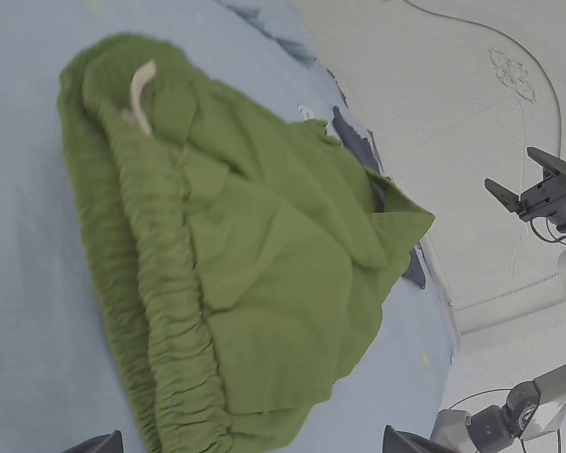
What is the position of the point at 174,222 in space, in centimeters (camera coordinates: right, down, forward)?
(-4.1, -0.2, 10.5)

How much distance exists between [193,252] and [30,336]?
0.236 feet

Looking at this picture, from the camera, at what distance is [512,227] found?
2.383 feet

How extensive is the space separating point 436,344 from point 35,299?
690mm

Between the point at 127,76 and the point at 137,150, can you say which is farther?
the point at 127,76

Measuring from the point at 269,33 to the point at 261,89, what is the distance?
40.4 cm

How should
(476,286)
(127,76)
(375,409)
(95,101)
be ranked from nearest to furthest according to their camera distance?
1. (95,101)
2. (127,76)
3. (375,409)
4. (476,286)

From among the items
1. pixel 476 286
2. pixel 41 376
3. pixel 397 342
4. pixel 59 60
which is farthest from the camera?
pixel 476 286

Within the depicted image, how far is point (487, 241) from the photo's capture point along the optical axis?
0.764 m

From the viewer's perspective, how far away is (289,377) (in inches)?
4.74

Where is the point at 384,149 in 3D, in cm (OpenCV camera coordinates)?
(35.4, -27.8, 99.6)

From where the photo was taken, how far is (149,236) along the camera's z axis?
9.5 centimetres

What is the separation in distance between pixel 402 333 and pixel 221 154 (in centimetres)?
37.7

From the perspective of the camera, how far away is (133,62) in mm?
129

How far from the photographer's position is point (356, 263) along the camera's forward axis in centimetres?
28.0

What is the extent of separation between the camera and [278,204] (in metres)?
0.158

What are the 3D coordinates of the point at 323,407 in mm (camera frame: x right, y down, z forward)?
(32, 129, 179)

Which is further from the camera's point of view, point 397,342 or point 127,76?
point 397,342

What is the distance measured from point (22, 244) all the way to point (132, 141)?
0.063 m

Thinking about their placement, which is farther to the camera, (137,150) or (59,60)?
(59,60)

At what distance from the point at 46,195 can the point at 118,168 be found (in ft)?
0.159

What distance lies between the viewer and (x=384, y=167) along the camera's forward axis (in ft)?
3.248

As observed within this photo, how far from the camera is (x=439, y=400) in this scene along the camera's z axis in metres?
0.436
